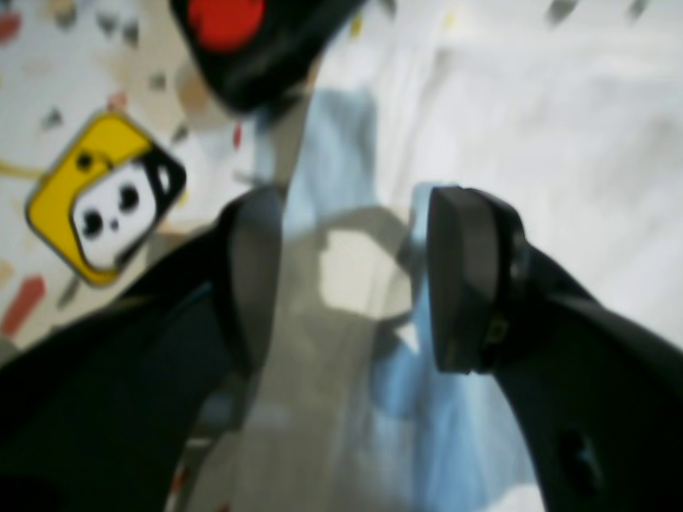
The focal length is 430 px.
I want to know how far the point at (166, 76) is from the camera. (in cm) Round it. The depth at the point at (166, 76) is 15 centimetres.
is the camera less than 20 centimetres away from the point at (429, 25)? Yes
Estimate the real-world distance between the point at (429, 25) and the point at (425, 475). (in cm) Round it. The real-world distance between the point at (429, 25) and the point at (425, 475) is approximately 13 centimetres.
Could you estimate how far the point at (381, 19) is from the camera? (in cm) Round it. Seen from the camera, the point at (381, 19) lies at a depth of 13 centimetres.
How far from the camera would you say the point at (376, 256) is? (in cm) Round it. The point at (376, 256) sits 12 centimetres from the camera.
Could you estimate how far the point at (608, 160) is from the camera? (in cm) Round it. The depth at the point at (608, 160) is 11 centimetres.
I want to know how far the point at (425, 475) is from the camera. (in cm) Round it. The photo places the point at (425, 475) at a depth of 12 centimetres.
